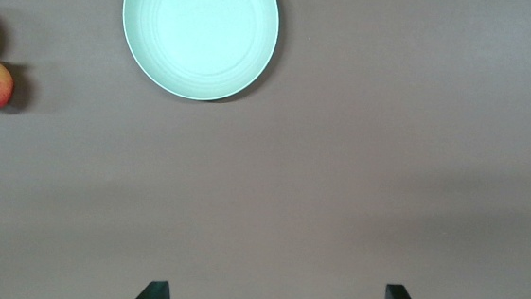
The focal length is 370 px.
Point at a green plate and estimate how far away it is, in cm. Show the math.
Location: (201, 17)
Edge pixels: (123, 17), (277, 17)
Apparent size = 277 - 123 = 154 px
Physical size ≈ 22.5 cm
Depth = focal length · physical size / apparent size = 370 · 22.5 / 154 = 54.1 cm
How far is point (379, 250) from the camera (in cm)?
61.3
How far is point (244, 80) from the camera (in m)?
0.553
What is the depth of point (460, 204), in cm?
59.6
